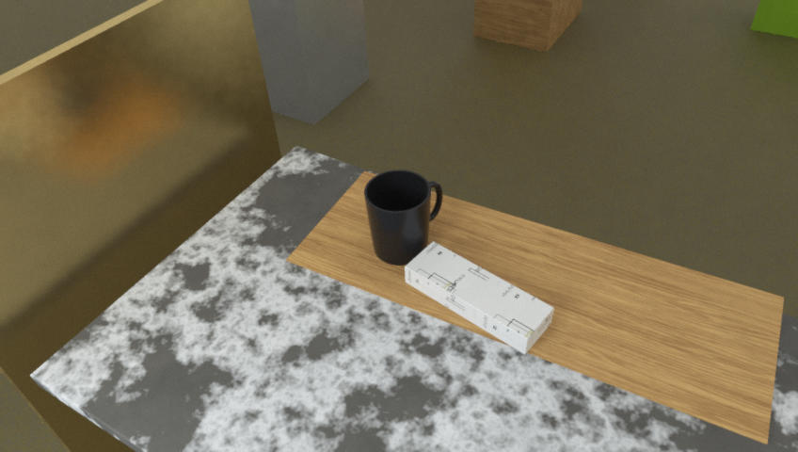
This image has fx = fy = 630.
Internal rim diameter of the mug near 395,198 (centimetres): 8.8
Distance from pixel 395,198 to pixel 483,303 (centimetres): 22.1
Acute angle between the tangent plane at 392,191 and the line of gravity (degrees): 3
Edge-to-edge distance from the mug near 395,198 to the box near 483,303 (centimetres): 1.0
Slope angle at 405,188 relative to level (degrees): 88
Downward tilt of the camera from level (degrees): 43
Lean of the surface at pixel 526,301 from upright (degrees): 90
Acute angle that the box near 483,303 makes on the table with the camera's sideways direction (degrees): 40
